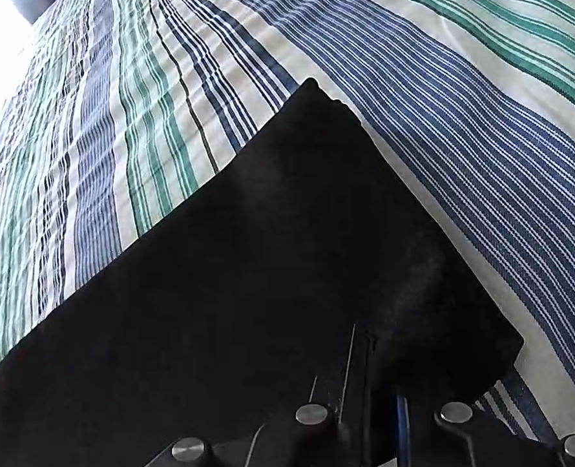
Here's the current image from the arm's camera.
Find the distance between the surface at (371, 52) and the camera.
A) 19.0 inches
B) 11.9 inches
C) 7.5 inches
C
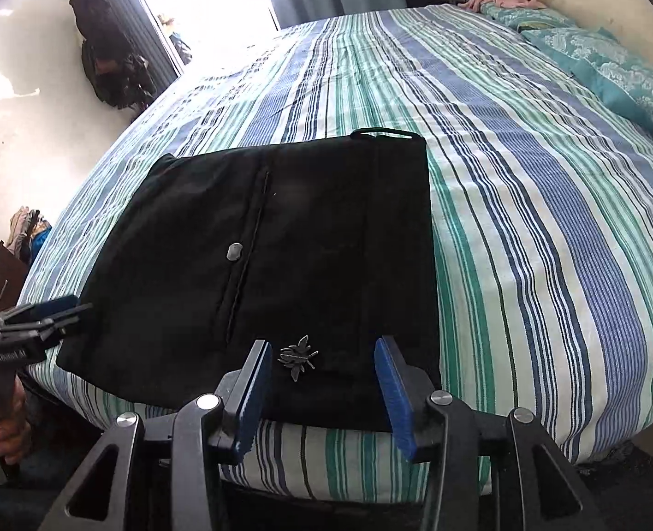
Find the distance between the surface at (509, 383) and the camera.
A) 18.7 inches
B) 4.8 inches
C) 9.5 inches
B
